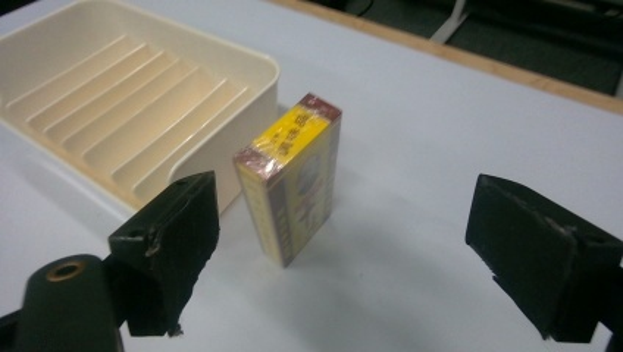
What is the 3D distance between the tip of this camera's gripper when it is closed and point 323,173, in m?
0.086

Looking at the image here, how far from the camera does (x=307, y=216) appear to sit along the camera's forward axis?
220mm

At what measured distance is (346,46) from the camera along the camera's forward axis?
41.3 cm

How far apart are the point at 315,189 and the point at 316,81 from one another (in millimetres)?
210

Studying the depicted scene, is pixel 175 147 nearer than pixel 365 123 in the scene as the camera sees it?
Yes

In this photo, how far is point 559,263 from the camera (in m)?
0.065

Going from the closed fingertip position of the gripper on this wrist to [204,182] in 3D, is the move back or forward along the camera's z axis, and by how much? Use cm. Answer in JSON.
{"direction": "back", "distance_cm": 2.6}

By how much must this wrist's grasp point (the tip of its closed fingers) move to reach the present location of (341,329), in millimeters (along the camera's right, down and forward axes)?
(12, 100, 107)

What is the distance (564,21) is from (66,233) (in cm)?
213.6

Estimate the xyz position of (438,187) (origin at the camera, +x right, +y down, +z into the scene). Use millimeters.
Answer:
(114, 10, 286)

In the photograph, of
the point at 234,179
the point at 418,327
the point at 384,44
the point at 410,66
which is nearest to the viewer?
the point at 418,327

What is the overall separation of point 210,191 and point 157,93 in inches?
9.06

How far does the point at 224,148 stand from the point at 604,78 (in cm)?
189.9

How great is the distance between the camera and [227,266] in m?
0.247

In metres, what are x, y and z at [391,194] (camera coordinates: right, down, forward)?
(0.071, 0.017, 0.283)

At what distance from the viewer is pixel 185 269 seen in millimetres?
76

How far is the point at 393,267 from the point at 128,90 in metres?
0.268

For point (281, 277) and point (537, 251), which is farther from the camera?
point (281, 277)

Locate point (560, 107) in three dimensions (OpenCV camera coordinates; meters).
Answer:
(0.270, -0.074, 0.343)

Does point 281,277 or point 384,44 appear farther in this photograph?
point 384,44

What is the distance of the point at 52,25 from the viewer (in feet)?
0.947

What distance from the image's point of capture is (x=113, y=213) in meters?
0.274

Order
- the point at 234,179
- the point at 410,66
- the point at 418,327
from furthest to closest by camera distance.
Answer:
1. the point at 410,66
2. the point at 234,179
3. the point at 418,327

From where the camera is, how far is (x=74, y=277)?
0.057 metres

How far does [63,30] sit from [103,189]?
0.603 feet

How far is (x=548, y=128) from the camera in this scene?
32.5 centimetres

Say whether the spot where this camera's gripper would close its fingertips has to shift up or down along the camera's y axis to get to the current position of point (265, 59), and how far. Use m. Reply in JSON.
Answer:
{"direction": "up", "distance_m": 0.096}
